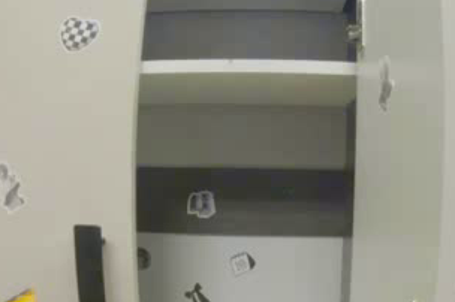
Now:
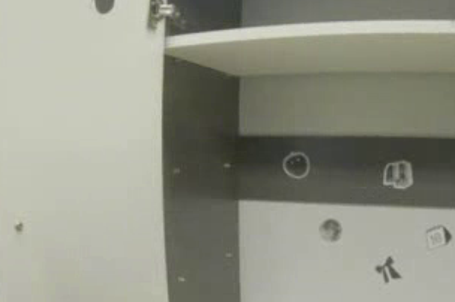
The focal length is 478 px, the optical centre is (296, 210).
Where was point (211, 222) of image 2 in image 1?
hidden
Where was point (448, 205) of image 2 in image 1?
[251, 233]
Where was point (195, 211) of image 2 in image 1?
hidden
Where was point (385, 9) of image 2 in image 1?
[194, 42]
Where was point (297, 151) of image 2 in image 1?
hidden
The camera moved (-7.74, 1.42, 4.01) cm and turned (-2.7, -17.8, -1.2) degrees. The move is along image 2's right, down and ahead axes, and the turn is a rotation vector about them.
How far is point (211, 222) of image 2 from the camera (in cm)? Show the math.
In image 1: hidden, so can't triangulate
Estimated depth: about 74.8 cm
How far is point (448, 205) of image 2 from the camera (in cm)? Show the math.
In image 1: (251, 233)
Lens distortion: too large to triangulate
Estimated depth: about 77.2 cm
